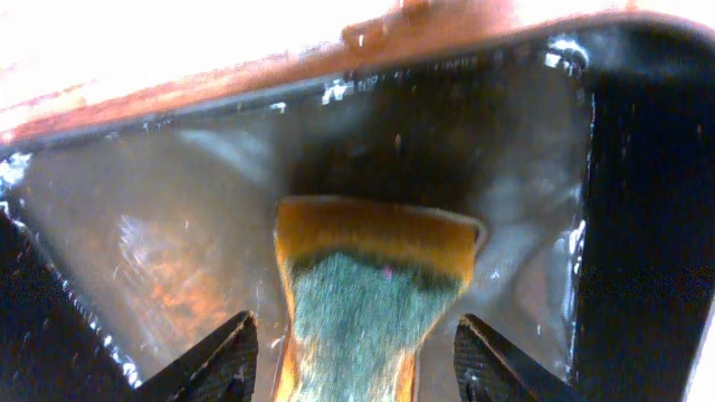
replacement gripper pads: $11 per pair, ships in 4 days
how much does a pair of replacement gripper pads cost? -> $11 per pair
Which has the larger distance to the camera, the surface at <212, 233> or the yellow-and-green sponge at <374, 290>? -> the surface at <212, 233>
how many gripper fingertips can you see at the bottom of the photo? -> there are two gripper fingertips in view.
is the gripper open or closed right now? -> it's open
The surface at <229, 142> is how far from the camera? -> about 10.2 centimeters
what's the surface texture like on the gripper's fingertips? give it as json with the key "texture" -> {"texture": "ridged"}
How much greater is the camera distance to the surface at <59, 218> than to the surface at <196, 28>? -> about 2.4 centimeters
